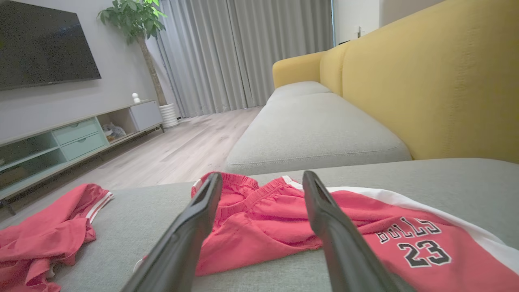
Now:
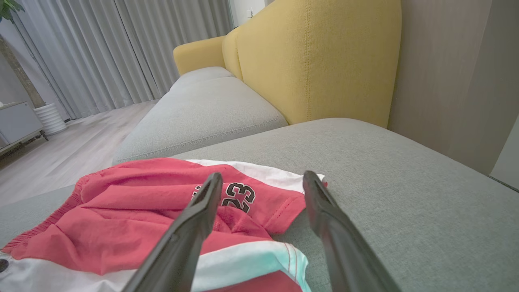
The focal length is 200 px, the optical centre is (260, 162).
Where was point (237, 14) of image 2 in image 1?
[340, 30]
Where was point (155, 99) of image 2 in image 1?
[248, 107]
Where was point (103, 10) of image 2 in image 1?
[220, 30]
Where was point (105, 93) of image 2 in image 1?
[210, 99]
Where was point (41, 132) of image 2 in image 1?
[160, 125]
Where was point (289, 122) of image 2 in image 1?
[413, 153]
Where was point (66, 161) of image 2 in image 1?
[176, 152]
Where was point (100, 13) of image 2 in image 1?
[218, 32]
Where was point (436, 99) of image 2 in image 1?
out of view
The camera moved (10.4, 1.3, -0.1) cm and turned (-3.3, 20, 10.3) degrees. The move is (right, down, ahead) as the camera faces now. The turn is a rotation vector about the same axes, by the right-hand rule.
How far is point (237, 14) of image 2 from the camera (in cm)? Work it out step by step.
In image 1: (340, 30)
Lens distortion: small
Corrected for the turn = (340, 30) rotated by (3.3, -20, -10.3) degrees = (243, 15)
Shift in x = 243 - 237 = 6 px, too small to triangulate
Estimated depth ~ 252.7 cm
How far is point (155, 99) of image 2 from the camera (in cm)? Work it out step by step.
In image 1: (248, 107)
Lens distortion: small
Corrected for the turn = (248, 107) rotated by (3.3, -20, -10.3) degrees = (160, 98)
Shift in x = 160 - 155 = 5 px, too small to triangulate
Estimated depth ~ 328.0 cm
